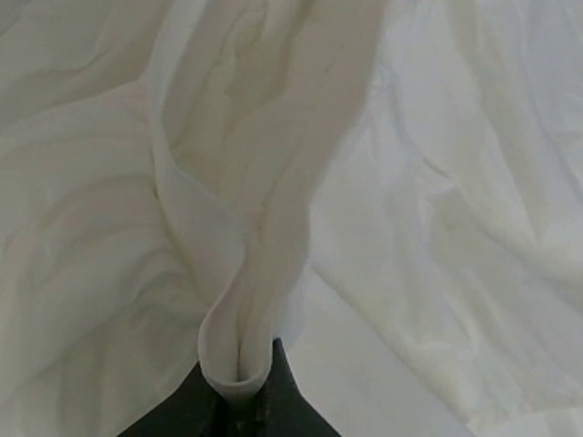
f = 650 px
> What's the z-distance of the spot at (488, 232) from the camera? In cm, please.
roughly 23.9 centimetres
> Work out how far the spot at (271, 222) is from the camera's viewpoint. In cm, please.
roughly 20.4 centimetres
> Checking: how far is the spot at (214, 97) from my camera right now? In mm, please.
roughly 193 millimetres
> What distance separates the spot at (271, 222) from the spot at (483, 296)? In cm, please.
roughly 9.4 centimetres
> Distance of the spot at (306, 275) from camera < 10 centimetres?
no
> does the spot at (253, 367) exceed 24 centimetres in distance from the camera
no
